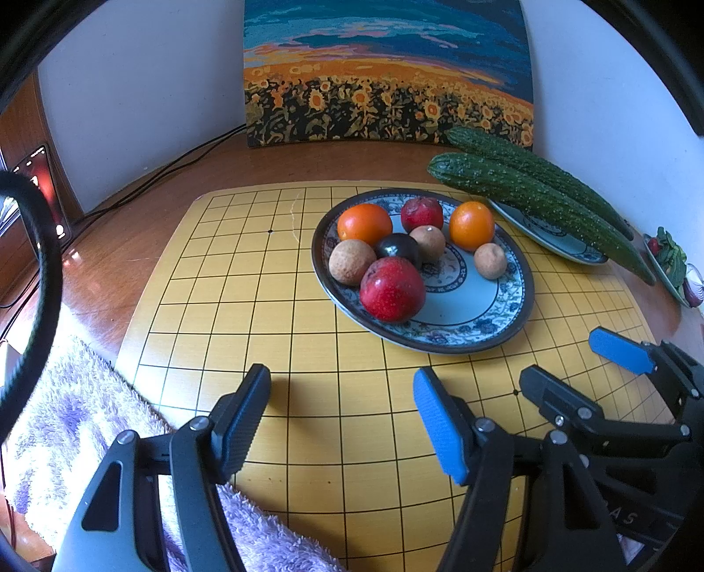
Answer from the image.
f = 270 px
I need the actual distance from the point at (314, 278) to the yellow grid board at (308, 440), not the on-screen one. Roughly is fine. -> 10 cm
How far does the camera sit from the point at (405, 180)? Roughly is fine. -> 26 cm
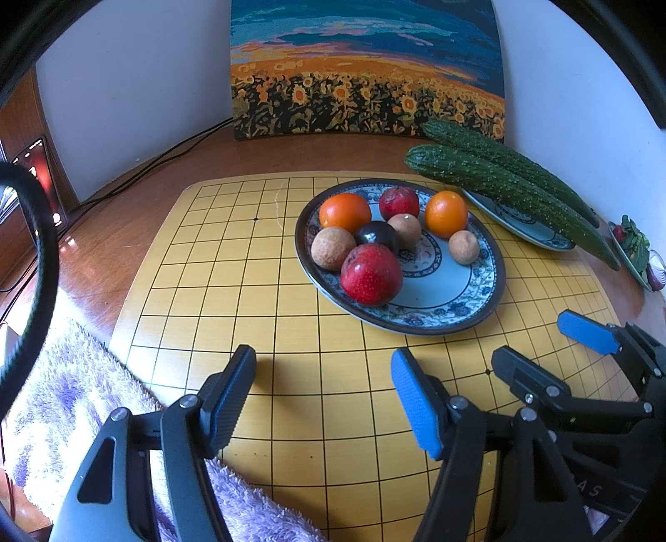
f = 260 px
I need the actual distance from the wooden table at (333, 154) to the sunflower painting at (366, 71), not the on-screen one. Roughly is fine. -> 17 cm
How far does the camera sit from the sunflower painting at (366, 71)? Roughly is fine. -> 28 cm
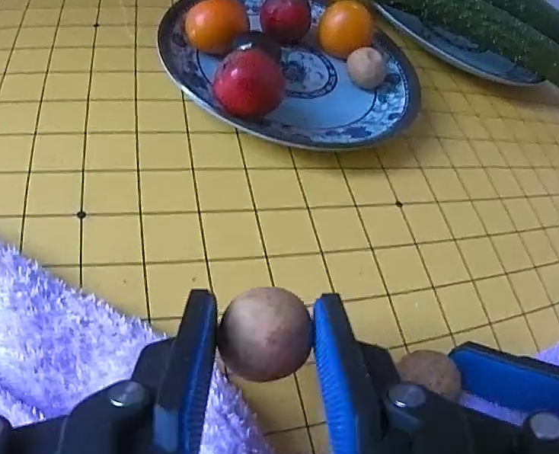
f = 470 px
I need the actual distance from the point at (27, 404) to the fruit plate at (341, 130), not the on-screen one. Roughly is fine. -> 18 cm
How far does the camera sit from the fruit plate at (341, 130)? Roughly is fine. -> 23 cm
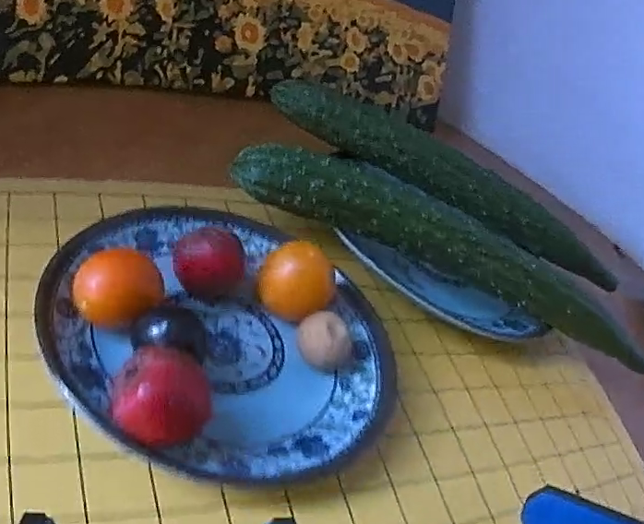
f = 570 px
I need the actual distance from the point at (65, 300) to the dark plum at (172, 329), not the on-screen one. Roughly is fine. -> 5 cm
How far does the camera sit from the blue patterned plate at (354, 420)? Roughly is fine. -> 21 cm
